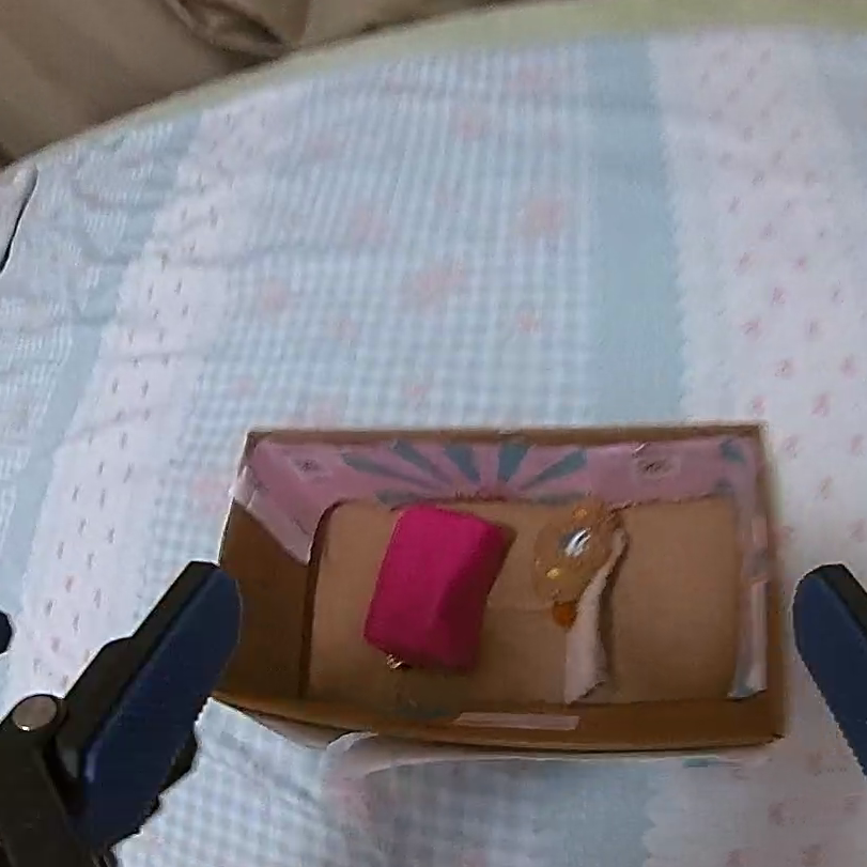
1. If the brown plush toy at (577, 552) is the target, which direction of camera turn would worsen the aim, left or right?
left
2. If this photo were mirrored by mistake, on which side of the brown plush toy at (577, 552) would the magenta pouch at (435, 595) appear, left or right?
right
